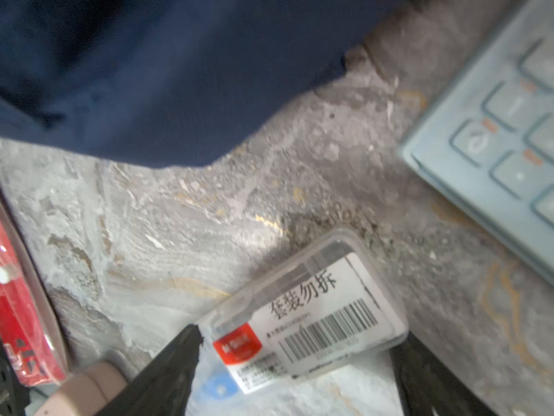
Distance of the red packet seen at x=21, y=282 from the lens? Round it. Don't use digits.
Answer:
sixteen centimetres
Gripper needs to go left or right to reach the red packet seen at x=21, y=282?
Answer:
left
